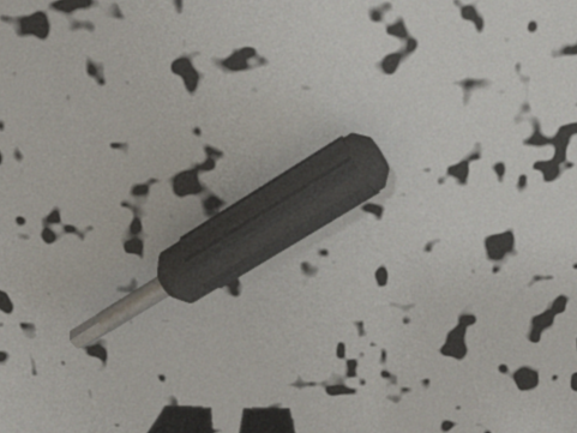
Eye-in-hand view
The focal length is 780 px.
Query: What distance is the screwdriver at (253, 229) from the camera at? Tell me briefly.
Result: Depth: 18.1 centimeters.
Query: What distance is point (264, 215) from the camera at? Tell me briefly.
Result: Depth: 18.0 centimeters.
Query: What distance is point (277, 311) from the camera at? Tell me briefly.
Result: Depth: 20.7 centimeters.
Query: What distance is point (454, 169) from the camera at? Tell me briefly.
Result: Depth: 18.9 centimeters.
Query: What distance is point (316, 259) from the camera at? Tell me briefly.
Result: Depth: 20.1 centimeters.
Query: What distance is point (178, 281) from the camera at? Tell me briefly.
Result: Depth: 18.8 centimeters.
